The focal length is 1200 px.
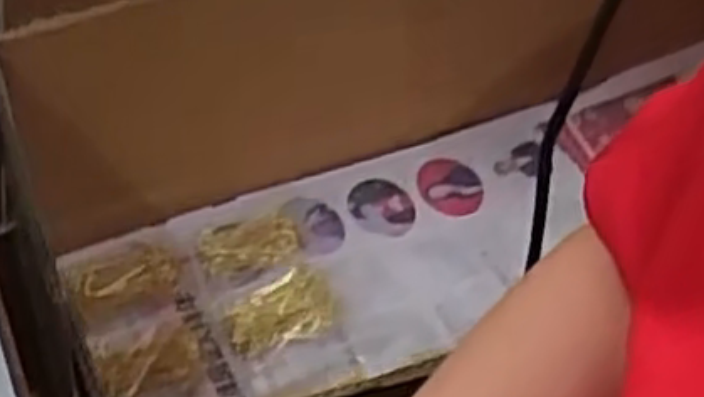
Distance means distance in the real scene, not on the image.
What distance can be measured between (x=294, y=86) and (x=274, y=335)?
183mm

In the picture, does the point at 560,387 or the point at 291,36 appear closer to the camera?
the point at 560,387

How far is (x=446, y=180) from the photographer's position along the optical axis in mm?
918

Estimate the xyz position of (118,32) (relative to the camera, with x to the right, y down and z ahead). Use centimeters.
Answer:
(-14.5, -10.2, 74.6)

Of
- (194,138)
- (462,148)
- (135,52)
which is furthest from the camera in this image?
(462,148)

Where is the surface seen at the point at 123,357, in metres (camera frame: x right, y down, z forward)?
(-0.147, 0.102, 0.764)

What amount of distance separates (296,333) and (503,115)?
0.282 metres

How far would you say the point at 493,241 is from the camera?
87.9 cm

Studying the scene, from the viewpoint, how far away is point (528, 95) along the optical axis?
96.3 cm

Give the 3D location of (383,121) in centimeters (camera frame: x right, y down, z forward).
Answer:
(2.4, -5.8, 91.5)

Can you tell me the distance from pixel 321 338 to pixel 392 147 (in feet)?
0.672

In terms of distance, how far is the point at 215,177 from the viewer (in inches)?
34.49

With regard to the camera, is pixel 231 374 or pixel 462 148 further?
pixel 462 148

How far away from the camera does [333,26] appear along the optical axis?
2.727ft

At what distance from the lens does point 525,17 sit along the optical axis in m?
0.915

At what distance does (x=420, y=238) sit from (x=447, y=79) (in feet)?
0.431

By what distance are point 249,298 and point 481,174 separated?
0.765ft

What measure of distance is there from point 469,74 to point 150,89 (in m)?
0.263

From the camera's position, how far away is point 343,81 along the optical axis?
87.3 cm

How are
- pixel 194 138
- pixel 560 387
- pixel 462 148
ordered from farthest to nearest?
pixel 462 148 > pixel 194 138 > pixel 560 387

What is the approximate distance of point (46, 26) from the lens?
2.371 ft

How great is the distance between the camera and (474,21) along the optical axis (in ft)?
2.936

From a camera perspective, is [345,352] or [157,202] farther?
[157,202]
